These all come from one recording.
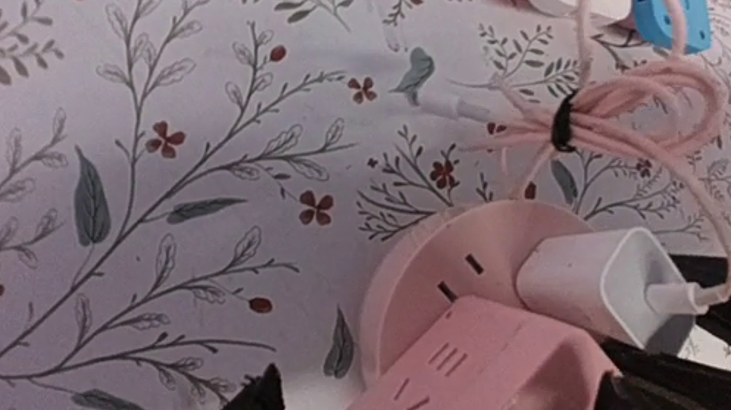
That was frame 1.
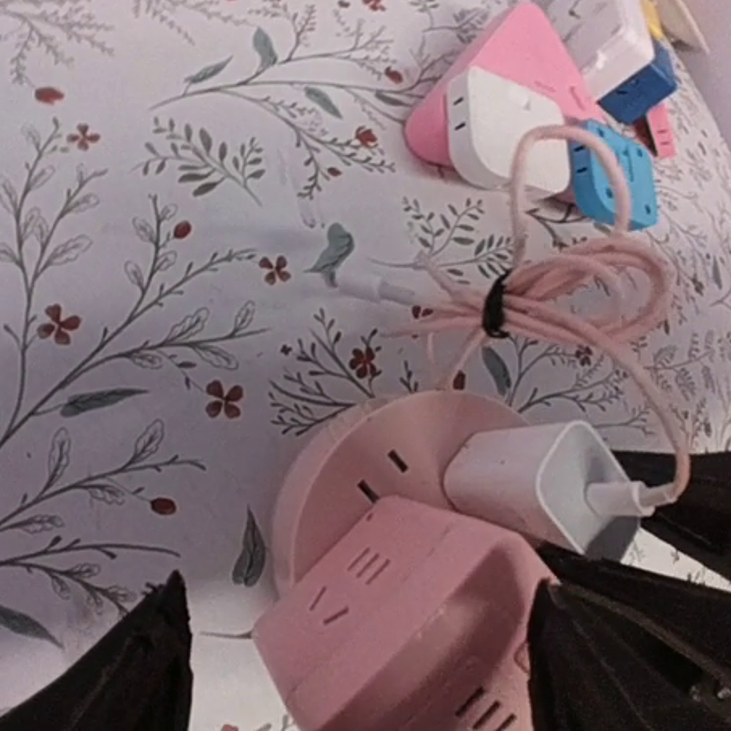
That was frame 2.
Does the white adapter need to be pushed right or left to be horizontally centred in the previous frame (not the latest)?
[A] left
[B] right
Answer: A
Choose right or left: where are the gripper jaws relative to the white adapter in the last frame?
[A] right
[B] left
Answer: B
